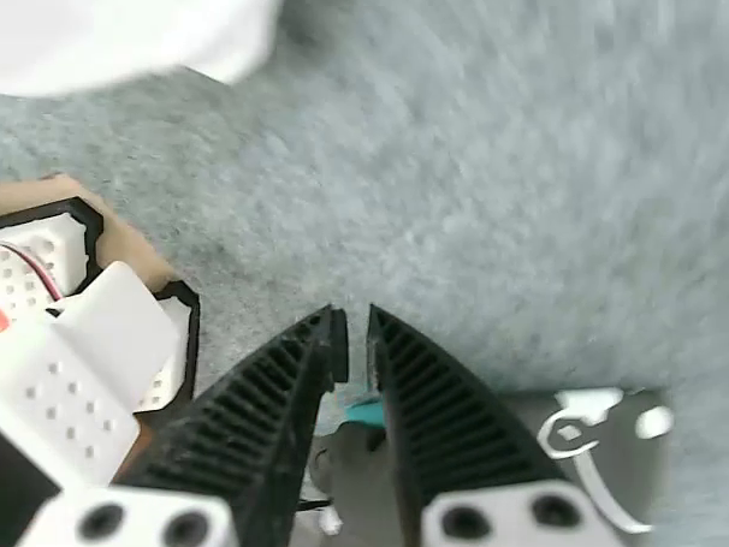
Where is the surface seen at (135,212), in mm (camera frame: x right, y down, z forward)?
(-94, -25, 223)

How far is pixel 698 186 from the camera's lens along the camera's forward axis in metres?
0.190

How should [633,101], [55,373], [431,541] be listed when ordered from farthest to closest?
1. [633,101]
2. [55,373]
3. [431,541]

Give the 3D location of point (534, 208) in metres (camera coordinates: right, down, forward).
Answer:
(0.062, -0.024, 0.201)

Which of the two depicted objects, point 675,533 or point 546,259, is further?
point 675,533

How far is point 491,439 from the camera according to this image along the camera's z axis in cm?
9.2

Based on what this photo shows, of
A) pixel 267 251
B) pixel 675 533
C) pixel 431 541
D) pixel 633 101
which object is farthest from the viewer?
pixel 675 533

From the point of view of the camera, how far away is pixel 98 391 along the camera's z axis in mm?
169

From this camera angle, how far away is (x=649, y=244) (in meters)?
0.204

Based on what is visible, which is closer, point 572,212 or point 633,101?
point 633,101

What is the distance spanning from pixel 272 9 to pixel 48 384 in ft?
0.437

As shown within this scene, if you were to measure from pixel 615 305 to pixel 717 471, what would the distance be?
0.112m

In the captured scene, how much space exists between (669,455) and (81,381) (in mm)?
250

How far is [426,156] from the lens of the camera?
0.642 ft

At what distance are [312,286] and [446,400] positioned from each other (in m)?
0.137

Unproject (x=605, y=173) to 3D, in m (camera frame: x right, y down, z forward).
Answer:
(0.084, -0.035, 0.191)

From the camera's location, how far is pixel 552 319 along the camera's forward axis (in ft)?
0.742

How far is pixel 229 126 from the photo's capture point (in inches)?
7.84

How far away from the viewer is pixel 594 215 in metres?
0.200

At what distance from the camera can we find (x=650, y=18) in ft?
0.539

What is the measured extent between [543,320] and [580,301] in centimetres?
1.6

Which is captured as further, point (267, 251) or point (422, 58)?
point (267, 251)

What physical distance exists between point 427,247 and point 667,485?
17.4 cm
